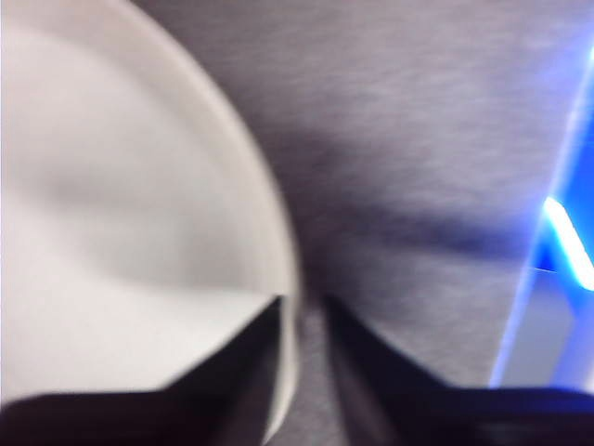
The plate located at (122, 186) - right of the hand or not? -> no
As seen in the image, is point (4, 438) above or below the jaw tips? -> below
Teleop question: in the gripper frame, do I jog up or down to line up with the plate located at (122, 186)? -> up
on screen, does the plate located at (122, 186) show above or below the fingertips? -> above
